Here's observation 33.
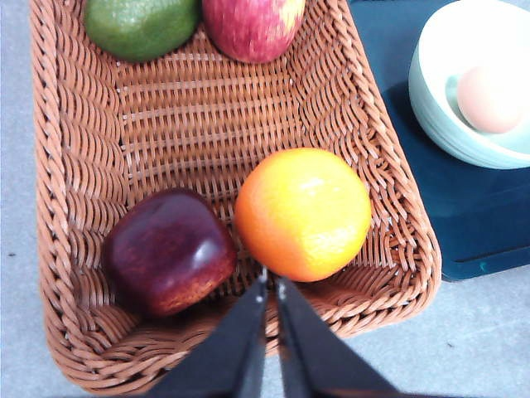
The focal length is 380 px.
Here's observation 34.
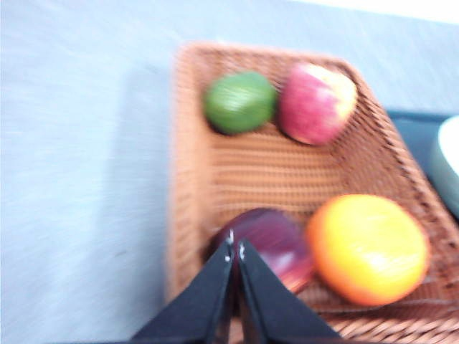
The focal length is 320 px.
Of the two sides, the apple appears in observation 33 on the left.
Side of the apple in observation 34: right.
